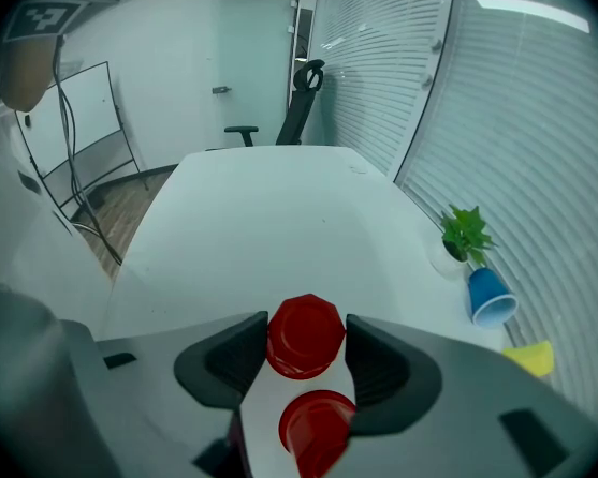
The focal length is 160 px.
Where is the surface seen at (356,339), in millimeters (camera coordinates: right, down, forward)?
(31, 54, 76)

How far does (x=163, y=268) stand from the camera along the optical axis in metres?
0.19

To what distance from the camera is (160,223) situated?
24.4 cm

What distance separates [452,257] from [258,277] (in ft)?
0.89

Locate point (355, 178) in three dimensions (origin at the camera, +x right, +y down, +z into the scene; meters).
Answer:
(0.145, -0.156, 0.389)

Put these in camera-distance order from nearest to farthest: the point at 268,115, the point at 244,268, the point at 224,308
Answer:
the point at 224,308, the point at 244,268, the point at 268,115

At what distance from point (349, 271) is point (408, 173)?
13.86 inches

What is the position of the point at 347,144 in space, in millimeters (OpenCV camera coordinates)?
(206, -411, 627)

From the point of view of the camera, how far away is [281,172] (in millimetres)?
379

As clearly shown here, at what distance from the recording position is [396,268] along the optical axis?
0.22m

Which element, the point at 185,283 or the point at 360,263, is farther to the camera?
the point at 360,263

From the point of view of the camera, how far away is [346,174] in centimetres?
39.9

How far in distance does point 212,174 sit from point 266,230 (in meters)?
0.25

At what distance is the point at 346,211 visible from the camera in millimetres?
294

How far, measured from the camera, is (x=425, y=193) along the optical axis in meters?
0.33

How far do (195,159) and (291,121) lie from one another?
60.8 centimetres

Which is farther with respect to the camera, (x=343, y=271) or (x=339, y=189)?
(x=339, y=189)

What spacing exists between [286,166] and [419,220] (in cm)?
34.1

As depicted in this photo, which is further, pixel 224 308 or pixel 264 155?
pixel 264 155

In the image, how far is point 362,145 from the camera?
52.9 cm

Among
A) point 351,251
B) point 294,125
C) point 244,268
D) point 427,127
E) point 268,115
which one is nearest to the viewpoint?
point 244,268

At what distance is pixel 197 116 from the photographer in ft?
5.06

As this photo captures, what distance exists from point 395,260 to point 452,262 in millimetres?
87
